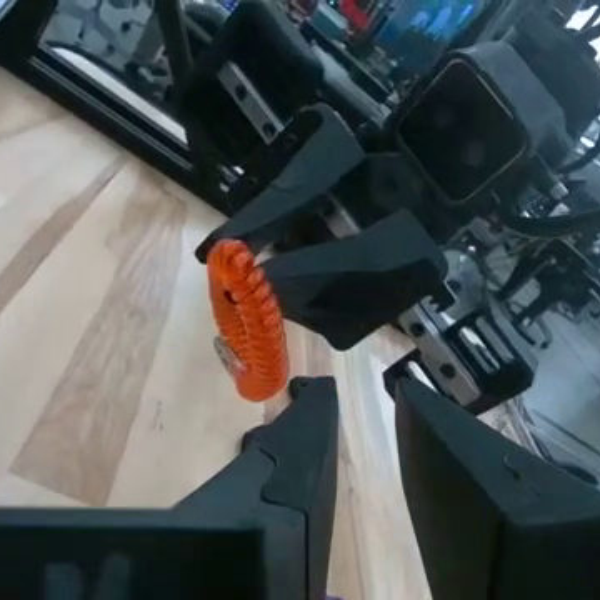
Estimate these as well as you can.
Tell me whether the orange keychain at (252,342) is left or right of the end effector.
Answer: left
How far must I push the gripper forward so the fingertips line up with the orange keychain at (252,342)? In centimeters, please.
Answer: 4.1
